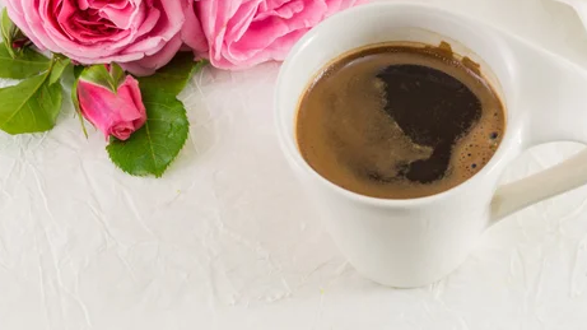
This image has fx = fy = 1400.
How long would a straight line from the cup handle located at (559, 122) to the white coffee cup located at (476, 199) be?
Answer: 3.5 cm
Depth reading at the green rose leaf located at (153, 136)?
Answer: 52.6 cm
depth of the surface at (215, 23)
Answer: 52.6 cm
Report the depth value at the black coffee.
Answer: 47.1 cm
